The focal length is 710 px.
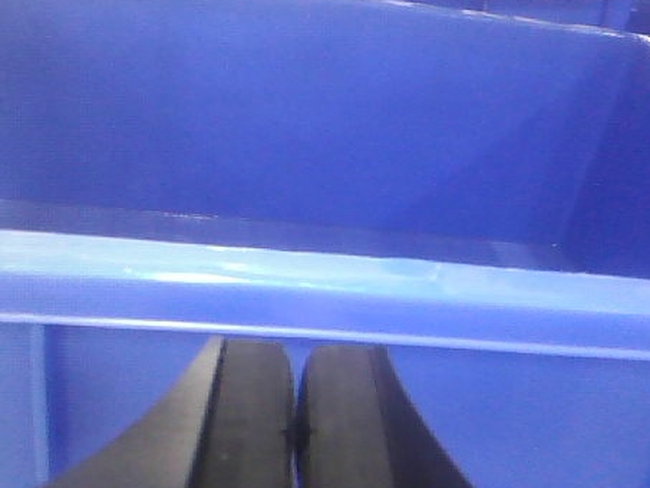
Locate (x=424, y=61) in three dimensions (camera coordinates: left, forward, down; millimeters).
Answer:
(-66, 475, -122)

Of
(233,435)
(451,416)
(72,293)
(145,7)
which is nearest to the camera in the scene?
(233,435)

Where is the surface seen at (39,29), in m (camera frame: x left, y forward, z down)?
(0.183, 0.443, -0.138)

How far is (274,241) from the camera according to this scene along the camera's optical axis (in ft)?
1.65

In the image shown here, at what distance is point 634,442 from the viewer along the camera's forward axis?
0.742 feet

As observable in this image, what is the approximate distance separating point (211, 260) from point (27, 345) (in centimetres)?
5.3

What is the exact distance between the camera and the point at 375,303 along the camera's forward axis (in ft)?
0.59

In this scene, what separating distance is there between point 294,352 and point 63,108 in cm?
34.9

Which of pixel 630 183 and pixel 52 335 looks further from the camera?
pixel 630 183

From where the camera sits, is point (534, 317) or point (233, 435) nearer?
point (233, 435)

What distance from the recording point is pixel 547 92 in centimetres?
50.0

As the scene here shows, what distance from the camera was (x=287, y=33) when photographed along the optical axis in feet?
1.50

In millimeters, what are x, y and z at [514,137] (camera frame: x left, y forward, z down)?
(-134, 510, -76)

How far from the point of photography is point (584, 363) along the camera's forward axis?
0.20 metres

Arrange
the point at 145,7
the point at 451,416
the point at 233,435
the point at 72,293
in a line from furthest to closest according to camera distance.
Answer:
the point at 145,7 → the point at 451,416 → the point at 72,293 → the point at 233,435

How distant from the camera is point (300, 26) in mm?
453

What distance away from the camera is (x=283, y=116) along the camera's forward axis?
19.02 inches

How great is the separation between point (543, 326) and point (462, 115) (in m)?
0.33

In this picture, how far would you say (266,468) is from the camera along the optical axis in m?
0.09

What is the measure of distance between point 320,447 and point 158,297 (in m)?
0.10

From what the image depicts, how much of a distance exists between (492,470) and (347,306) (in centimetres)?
9.0

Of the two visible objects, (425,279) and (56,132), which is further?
(56,132)

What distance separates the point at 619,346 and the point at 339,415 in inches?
4.91
